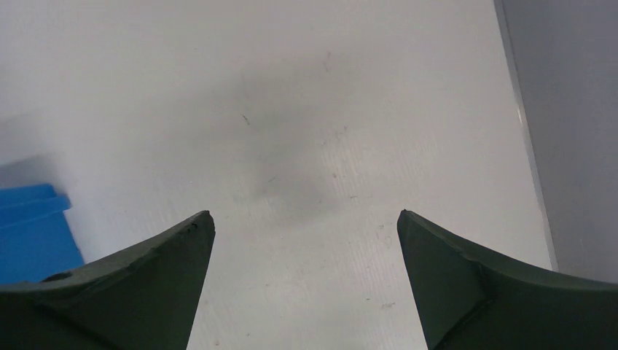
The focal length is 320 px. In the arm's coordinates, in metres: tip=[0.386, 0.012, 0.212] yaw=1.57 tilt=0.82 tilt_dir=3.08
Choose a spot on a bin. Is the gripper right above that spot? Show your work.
Bin: pixel (29, 227)
Where the gripper would land: (297, 183)
Offset right in the picture ≈ -0.236 m
Offset up in the picture ≈ -0.031 m
Picture right, in the arm's axes = (cos(yaw), sin(yaw)) = (cos(1.57), sin(1.57)) = (0.001, 1.000)
Picture up, in the arm's axes = (-sin(yaw), cos(yaw)) = (-1.000, 0.001)
Move = offset right × picture right + offset up × picture up = -0.236 × (0.001, 1.000) + (-0.031) × (-1.000, 0.001) = (0.031, -0.236) m
Goal = tip + move = (0.386, 0.012) + (0.031, -0.236) = (0.417, -0.224) m
Distance to move = √(0.031² + (-0.236)²) = 0.238 m
Lined up (within 0.02 m)? 0.238 ≥ 0.02, so no
